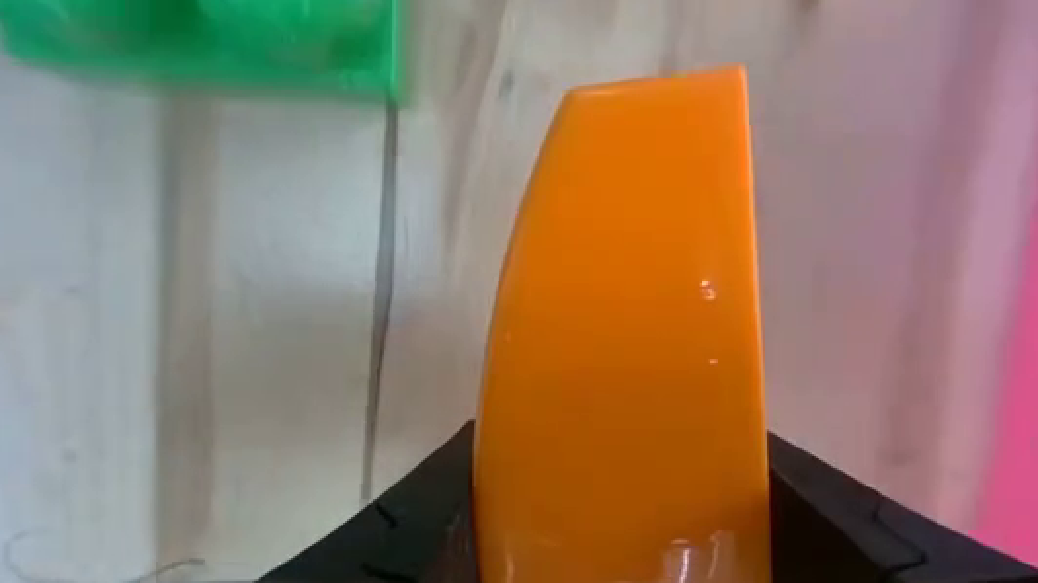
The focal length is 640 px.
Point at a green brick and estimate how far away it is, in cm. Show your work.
Pixel: (192, 45)
Opposite edges: (8, 52), (400, 52)
Apparent span = 400 - 8 = 392 px
True span ≈ 6.4 cm
Depth = focal length * true span / apparent span = 640 * 6.4 / 392 = 10.4 cm
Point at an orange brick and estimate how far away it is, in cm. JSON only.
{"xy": [625, 334], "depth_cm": 7.8}
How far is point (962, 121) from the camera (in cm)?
14.2
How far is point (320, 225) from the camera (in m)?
0.130
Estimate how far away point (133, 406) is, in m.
0.132
